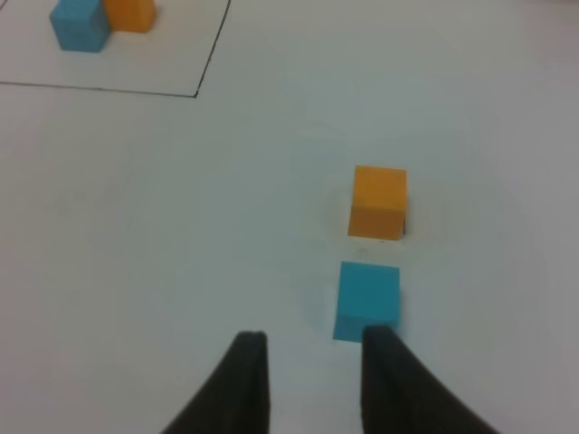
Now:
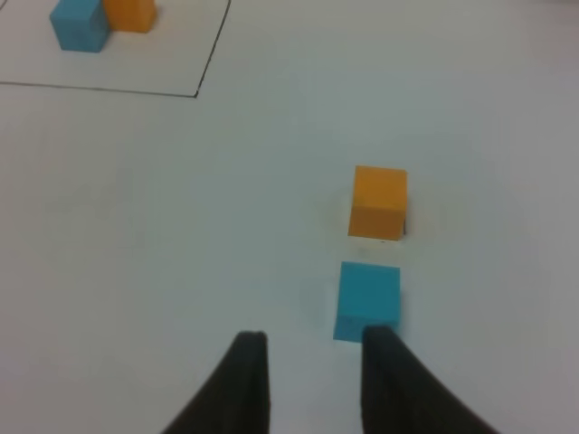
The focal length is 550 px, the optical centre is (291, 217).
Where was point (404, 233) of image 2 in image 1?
[404, 233]
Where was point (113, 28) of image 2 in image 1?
[113, 28]
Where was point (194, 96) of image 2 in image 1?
[194, 96]
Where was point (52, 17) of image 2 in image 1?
[51, 17]
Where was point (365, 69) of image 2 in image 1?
[365, 68]
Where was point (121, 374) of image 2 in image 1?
[120, 374]
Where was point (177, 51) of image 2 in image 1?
[177, 51]
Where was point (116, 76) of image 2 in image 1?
[116, 76]
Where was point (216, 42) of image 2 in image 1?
[216, 42]
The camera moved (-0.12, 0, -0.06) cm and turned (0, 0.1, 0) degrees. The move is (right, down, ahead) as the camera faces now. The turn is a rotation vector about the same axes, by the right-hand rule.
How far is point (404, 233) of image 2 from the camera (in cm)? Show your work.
In image 1: (404, 233)
Lens distortion: small
Corrected for the turn = (404, 233) rotated by (0, -0.1, 0) degrees = (403, 233)
Parallax in x = 403 - 404 = -1 px, too small to triangulate
Depth: about 44.0 cm
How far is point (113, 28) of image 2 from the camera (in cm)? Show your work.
In image 1: (113, 28)
Lens distortion: small
Corrected for the turn = (113, 28) rotated by (0, -0.1, 0) degrees = (112, 28)
Parallax in x = 112 - 113 = -1 px, too small to triangulate
Depth: about 59.0 cm
